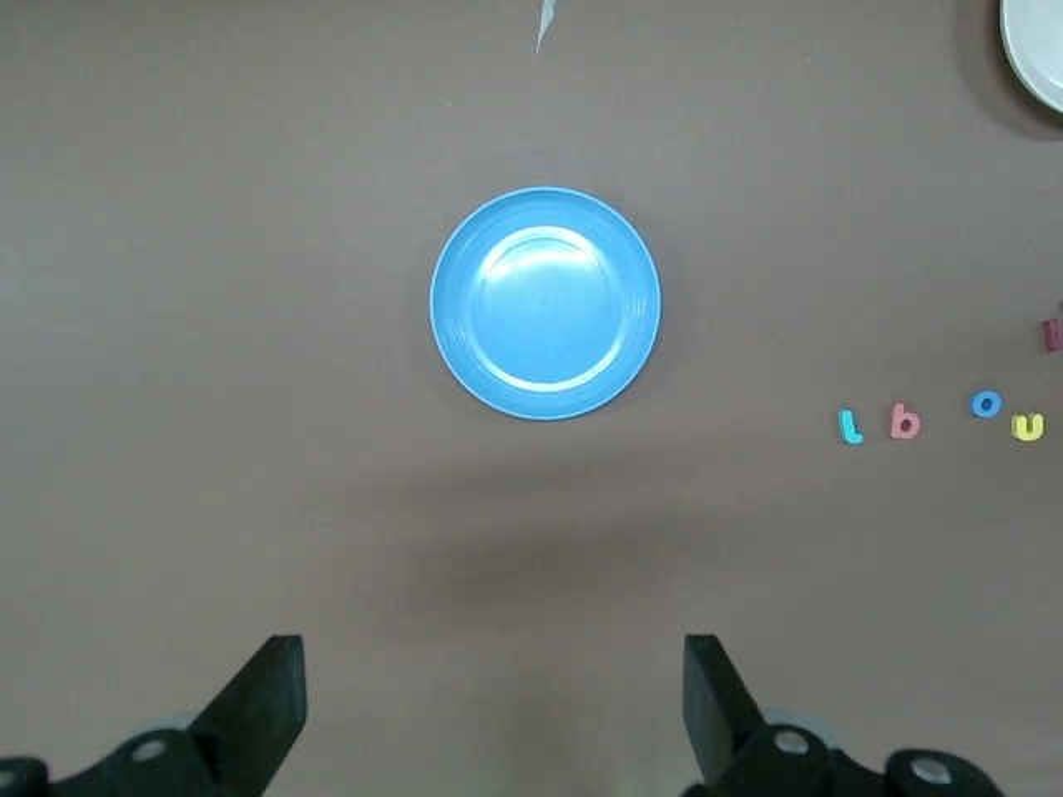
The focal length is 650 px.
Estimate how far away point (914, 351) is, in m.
0.575
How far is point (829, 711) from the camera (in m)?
0.625
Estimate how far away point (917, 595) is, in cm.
60.7
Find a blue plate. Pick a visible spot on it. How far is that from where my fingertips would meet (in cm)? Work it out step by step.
Where the fingertips would meet: pixel (496, 649), depth ~ 16.4 cm
Blue plate: pixel (543, 283), depth ~ 56.4 cm
Forward = object depth - fingertip depth = 56.4 - 16.4 = 40.0 cm
Right of the fingertips ~ 1.7 cm
Down from the fingertips ~ -17.0 cm
Straight-line distance = sqrt(forward**2 + right**2 + down**2) = sqrt(40.0**2 + 1.7**2 + (-17.0)**2) = 43.5 cm
